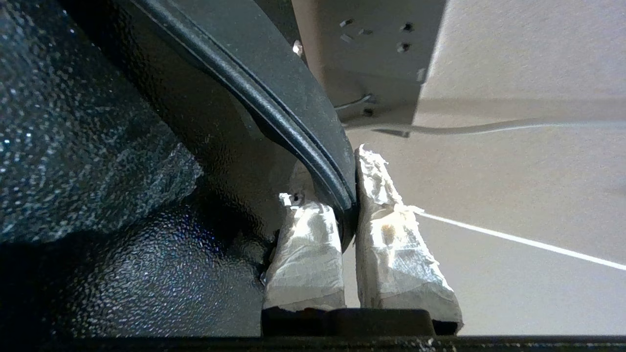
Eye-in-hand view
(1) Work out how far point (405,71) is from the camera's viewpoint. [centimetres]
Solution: It's 27.7 cm away.
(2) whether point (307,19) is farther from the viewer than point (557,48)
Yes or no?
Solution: Yes.
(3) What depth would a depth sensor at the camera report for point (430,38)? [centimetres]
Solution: Around 24.1 cm.
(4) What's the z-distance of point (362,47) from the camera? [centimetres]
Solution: About 27.0 cm from the camera.
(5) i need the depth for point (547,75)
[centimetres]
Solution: Maybe 23.2 cm.
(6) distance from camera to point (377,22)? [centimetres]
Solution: It's about 24.5 cm away.
